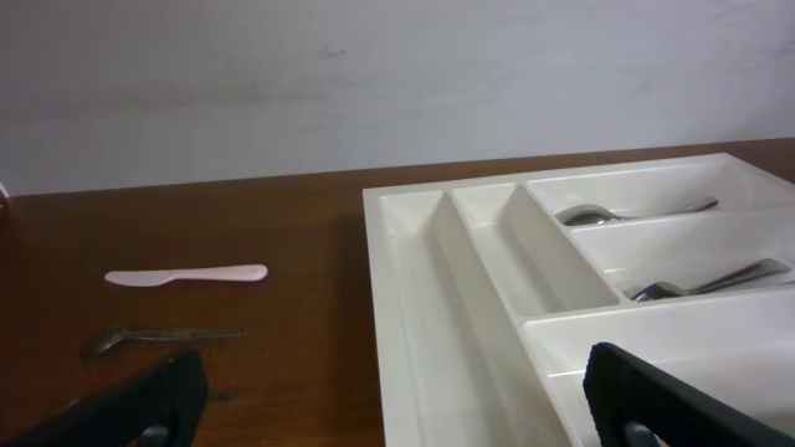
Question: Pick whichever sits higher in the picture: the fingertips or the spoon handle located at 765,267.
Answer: the spoon handle located at 765,267

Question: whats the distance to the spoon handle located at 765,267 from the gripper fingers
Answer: 43.5 cm

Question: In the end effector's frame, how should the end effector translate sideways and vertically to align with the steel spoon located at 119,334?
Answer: left: 23.8 cm and down: 16.3 cm

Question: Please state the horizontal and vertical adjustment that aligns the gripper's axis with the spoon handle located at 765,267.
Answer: right: 33.8 cm and down: 12.5 cm

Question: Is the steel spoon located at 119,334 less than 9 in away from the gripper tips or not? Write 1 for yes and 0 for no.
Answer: 0

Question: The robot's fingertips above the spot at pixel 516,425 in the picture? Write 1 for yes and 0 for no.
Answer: 1

